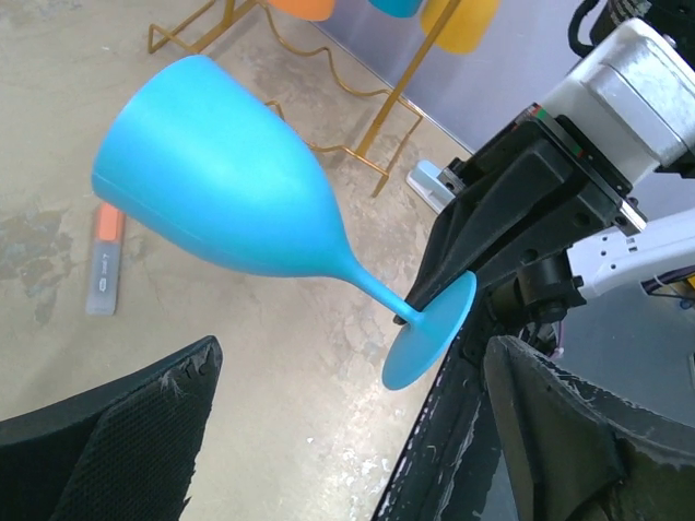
What depth would a depth sensor at the camera report for the orange marker at x=108, y=232? Reply in plain English. Answer: The camera's distance to the orange marker at x=108, y=232 comes out to 461 millimeters.
If I wanted my jaws lined up with the orange marker at x=108, y=232, how far would I slide sideways? Reply in plain English. Answer: The lateral move that lines the hand up with the orange marker at x=108, y=232 is 267 millimeters left.
